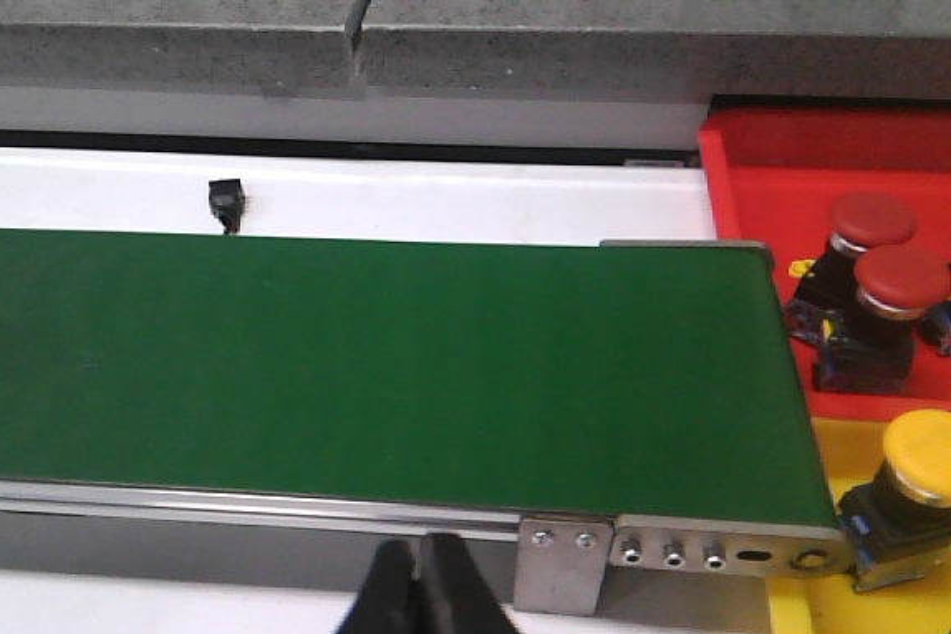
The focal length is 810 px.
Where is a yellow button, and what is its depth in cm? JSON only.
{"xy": [920, 434], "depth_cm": 29.1}
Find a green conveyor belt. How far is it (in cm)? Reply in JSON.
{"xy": [507, 376], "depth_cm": 33.1}
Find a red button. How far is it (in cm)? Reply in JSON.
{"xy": [868, 219], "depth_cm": 37.2}
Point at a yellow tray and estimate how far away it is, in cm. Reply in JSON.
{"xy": [835, 633], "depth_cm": 32.4}
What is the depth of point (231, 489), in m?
0.301
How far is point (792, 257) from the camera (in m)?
0.475
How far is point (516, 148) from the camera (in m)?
0.556
